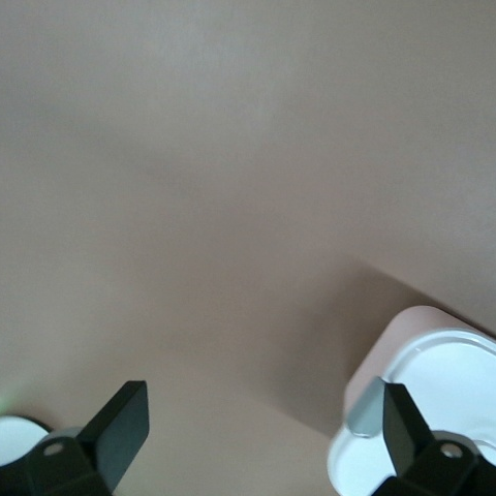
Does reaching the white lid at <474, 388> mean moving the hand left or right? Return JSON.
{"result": "right"}
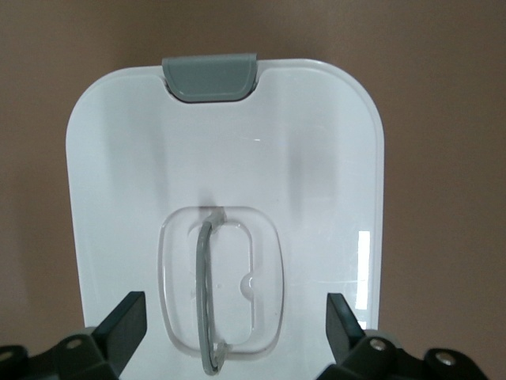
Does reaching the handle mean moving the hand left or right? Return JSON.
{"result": "left"}
